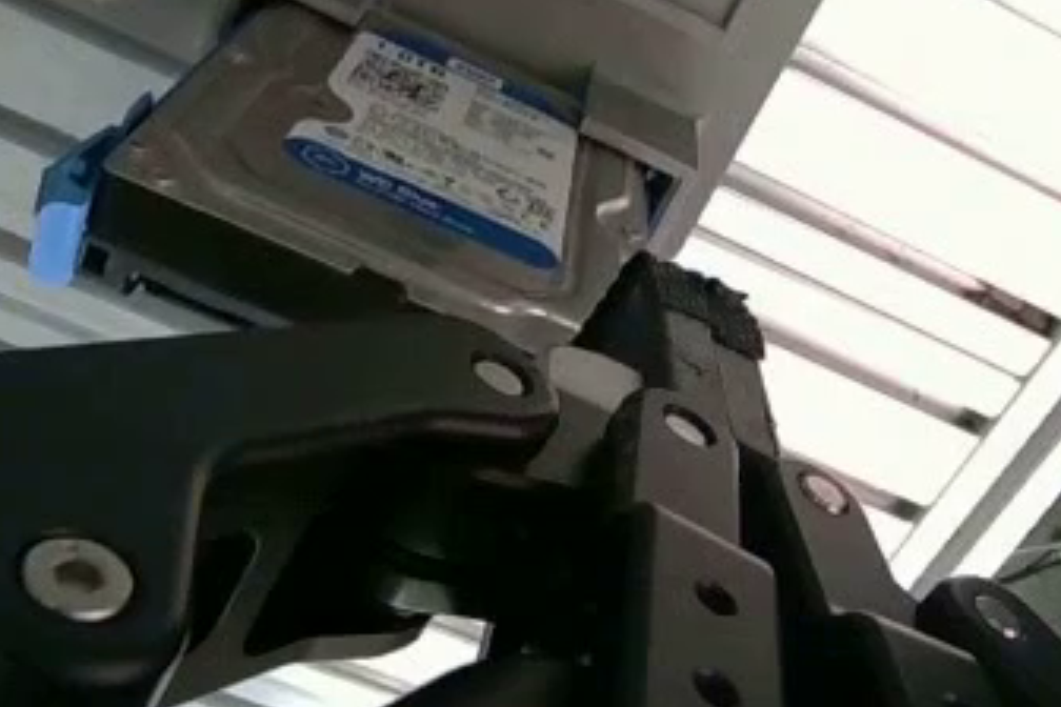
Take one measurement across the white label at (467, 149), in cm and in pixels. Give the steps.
Actual size: about 5.7 cm
Edge pixels: (333, 90), (570, 195)
Apparent size = sqrt((570 - 333)^2 + (195 - 90)^2) = 259 px
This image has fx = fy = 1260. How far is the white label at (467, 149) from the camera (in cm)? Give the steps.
Depth = focal length * actual size / apparent size = 1260 * 5.7 / 259 = 27.7 cm
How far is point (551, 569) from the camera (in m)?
0.110
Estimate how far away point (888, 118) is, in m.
0.359
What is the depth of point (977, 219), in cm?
37.4
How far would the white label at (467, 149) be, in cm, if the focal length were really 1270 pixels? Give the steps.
Depth = focal length * actual size / apparent size = 1270 * 5.7 / 259 = 27.9 cm
